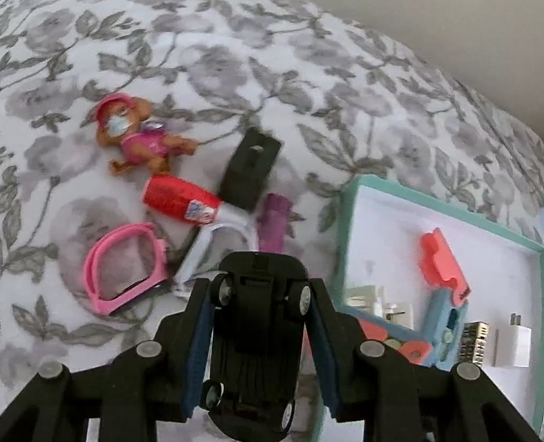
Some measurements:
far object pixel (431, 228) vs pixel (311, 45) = pixel (311, 45)
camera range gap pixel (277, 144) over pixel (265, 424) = 109 millimeters
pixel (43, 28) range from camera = 252 millimeters
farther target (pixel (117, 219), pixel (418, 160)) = pixel (418, 160)
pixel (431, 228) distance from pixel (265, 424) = 244 millimeters
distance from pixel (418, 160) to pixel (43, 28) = 436 millimeters
